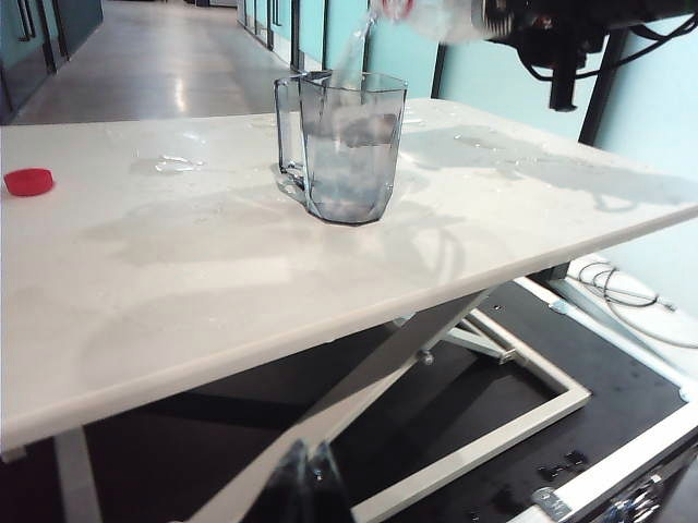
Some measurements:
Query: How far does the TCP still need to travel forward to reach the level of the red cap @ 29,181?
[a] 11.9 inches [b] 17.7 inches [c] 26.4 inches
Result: a
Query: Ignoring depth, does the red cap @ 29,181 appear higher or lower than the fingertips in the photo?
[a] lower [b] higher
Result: b
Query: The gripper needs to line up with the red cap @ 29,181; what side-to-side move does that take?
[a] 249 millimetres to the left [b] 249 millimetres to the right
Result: a
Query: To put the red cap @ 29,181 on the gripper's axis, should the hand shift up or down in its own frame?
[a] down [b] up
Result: a
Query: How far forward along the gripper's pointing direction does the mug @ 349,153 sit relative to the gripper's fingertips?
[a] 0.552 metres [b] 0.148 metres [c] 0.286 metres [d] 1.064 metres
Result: c
